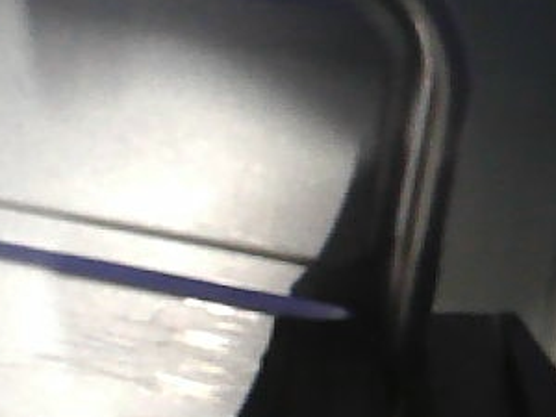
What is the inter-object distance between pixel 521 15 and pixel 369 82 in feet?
0.110

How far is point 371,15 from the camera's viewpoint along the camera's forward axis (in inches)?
4.78

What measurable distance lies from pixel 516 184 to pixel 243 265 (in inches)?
1.75

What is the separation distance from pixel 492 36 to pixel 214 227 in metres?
0.054

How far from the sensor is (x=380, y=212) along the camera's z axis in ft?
0.414

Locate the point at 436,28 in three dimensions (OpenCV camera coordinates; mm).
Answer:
(21, -24, 118)

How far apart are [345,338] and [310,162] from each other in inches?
1.18

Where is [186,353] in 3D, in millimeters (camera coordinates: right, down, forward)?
(-14, 22, 145)

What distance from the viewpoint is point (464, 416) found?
0.316 feet

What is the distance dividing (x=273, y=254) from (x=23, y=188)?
3.9 cm

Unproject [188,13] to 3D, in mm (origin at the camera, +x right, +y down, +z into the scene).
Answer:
(-13, -27, 130)

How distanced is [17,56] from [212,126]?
0.098ft

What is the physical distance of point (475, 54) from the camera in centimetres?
14.3

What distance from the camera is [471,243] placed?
14.5 centimetres

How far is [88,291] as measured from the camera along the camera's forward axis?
0.146 m

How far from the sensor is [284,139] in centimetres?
13.2

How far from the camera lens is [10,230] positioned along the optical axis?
0.475 ft

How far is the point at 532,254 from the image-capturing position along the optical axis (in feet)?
0.467
